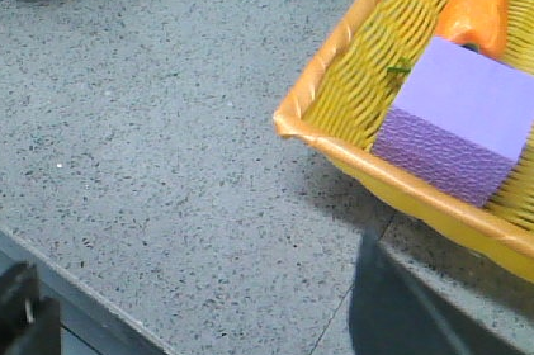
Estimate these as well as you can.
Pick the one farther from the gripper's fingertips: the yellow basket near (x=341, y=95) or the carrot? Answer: The carrot
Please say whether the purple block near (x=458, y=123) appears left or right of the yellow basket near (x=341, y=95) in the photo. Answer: Right
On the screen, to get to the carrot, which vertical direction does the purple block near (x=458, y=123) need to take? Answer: Up
